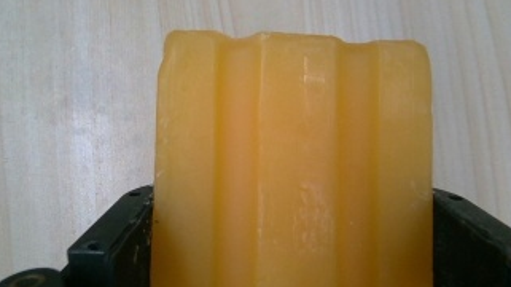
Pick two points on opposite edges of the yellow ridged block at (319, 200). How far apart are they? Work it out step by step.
Physical span ≈ 6.7 cm
Edge pixels: (155, 200), (430, 200)
Span in the image = 430 - 155 = 275 px
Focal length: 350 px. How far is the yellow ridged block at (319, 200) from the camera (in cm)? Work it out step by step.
Distance from the camera = focal length * physical span / span in the image = 350 * 6.7 / 275 = 8.5 cm
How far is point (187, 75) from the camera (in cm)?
8.4
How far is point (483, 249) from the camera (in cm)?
7.0
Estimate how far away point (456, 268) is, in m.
0.08
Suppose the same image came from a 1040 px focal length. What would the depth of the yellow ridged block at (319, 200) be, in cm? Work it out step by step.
Distance from the camera = focal length * physical span / span in the image = 1040 * 6.7 / 275 = 25.3 cm
